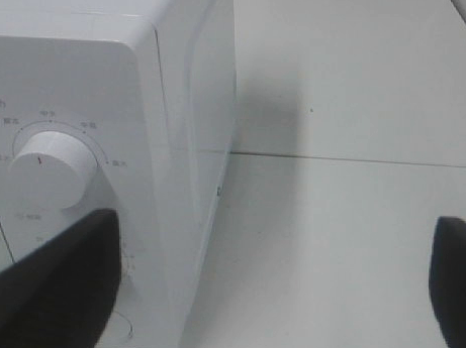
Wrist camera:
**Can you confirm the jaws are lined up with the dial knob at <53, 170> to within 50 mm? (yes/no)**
No.

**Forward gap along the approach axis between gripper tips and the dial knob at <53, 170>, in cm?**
About 12.1 cm.

